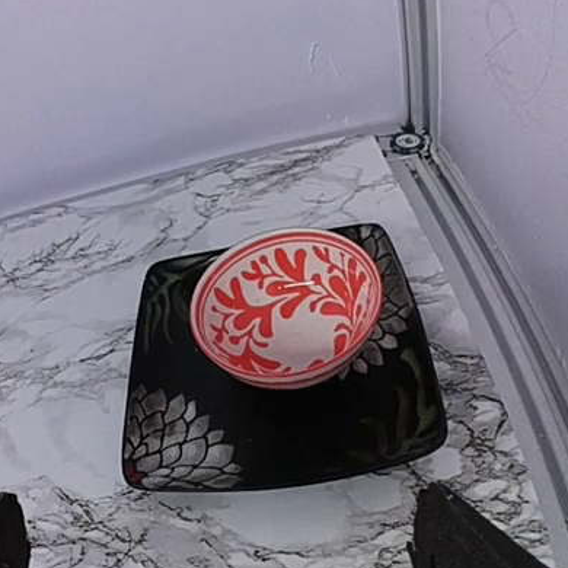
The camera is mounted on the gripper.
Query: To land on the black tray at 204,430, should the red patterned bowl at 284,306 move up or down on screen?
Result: down
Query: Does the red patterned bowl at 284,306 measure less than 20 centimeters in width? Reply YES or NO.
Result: YES
